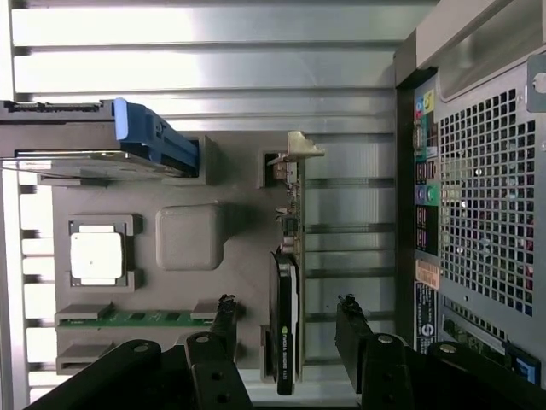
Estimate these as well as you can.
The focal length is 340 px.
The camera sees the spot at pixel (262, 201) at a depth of twenty-nine centimetres.
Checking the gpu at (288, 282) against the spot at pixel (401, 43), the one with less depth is the gpu at (288, 282).
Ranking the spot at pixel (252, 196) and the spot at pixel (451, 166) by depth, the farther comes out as the spot at pixel (252, 196).
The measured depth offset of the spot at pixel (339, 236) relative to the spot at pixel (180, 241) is fifteen centimetres.
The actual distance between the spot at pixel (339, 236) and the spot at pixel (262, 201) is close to eight centimetres.
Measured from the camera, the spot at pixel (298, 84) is twenty-nine centimetres away.
